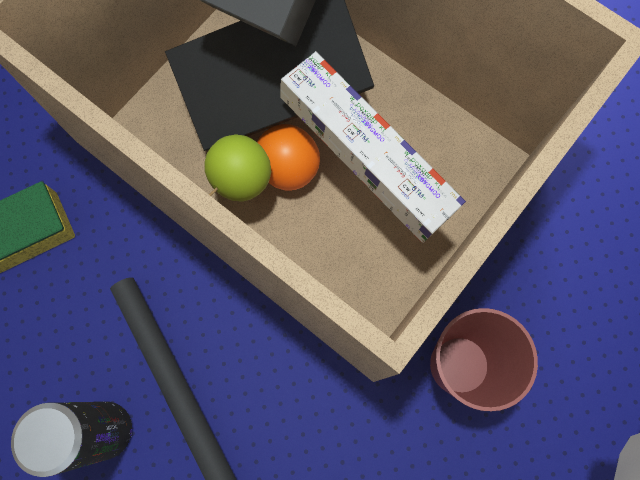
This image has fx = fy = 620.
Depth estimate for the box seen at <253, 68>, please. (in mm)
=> 573 mm.
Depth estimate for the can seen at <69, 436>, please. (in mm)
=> 463 mm.
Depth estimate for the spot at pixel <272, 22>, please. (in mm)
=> 478 mm.
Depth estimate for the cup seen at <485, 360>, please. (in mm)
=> 601 mm.
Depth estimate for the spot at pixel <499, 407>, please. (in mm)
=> 493 mm.
